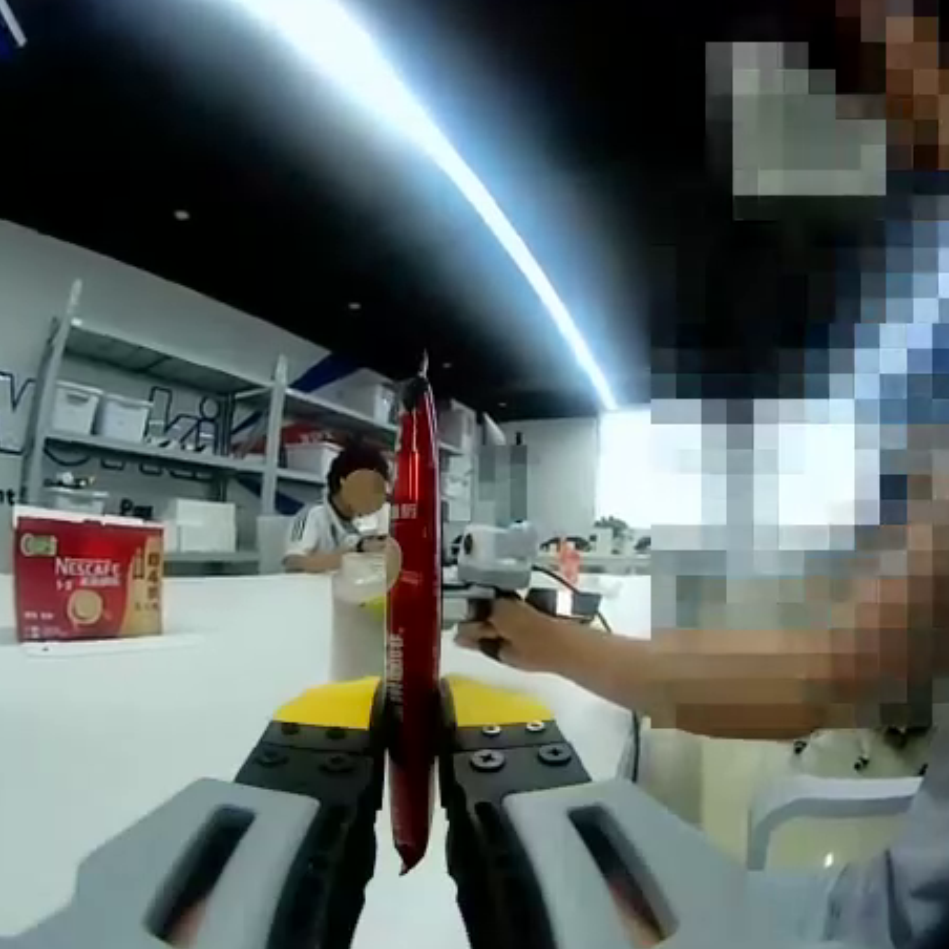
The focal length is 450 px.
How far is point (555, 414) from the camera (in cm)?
523.1
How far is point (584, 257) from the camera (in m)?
2.698
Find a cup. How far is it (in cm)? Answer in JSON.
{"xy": [360, 618], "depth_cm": 38.8}
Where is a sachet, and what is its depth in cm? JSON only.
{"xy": [414, 597], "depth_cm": 9.8}
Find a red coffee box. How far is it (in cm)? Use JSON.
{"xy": [89, 578], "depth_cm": 47.8}
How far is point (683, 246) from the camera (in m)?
2.334
